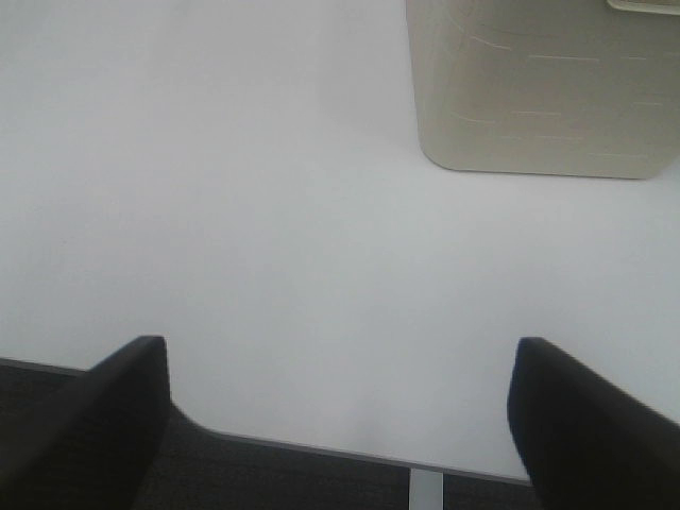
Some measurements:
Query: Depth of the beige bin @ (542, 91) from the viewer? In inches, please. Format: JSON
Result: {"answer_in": 14.1}
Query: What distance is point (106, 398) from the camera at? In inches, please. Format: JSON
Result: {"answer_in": 3.6}
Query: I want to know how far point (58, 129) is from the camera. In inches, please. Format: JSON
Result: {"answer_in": 18.0}
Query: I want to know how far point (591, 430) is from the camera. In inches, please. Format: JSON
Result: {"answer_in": 3.5}
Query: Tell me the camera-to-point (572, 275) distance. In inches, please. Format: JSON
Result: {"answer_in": 15.9}
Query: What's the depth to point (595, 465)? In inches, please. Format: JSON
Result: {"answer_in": 3.4}
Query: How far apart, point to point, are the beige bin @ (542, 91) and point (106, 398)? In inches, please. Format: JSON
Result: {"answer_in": 13.5}
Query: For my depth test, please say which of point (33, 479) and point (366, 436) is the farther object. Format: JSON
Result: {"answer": "point (366, 436)"}
